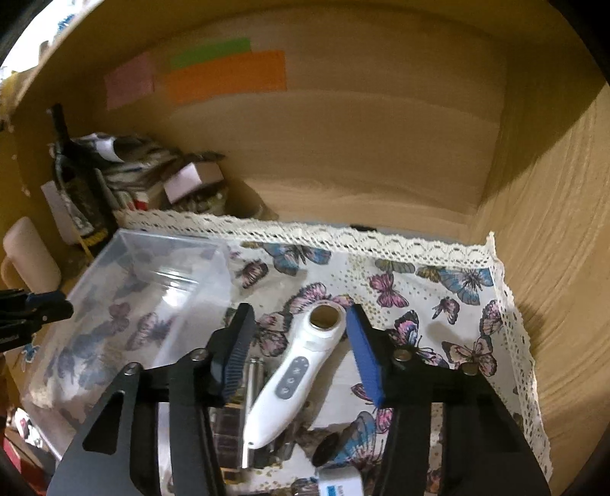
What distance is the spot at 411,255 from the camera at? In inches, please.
11.6 inches.

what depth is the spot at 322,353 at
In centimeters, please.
Its depth is about 18.8 centimeters.

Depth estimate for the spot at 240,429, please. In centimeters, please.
Maybe 14.6 centimeters.

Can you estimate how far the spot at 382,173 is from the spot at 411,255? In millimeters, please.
129 millimeters

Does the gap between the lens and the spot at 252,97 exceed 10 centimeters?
Yes

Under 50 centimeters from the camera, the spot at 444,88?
Yes

